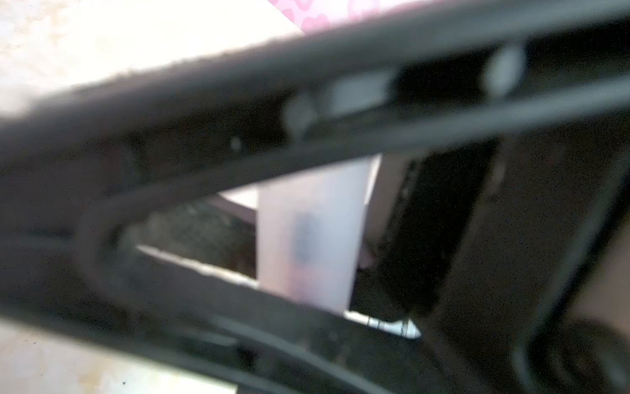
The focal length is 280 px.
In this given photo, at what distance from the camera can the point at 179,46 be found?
1.187ft

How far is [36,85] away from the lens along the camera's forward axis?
23.8 cm

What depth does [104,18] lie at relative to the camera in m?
0.318

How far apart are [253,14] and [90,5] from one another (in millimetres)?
253

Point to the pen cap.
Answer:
(310, 239)

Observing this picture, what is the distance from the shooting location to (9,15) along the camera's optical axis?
0.255m

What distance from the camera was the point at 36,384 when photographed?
0.500ft

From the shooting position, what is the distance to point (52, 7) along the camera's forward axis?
28.7cm

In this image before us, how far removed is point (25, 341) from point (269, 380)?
226mm

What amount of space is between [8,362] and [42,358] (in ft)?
0.053

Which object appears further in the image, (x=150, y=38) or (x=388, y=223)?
(x=150, y=38)

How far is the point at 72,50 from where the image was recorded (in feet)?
0.901

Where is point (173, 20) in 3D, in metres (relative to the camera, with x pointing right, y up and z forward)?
(-0.197, 0.228, 0.380)

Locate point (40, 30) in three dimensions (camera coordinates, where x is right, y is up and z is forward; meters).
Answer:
(-0.283, 0.161, 0.267)

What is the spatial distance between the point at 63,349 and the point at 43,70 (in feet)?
0.795

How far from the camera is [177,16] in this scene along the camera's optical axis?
1.273 feet
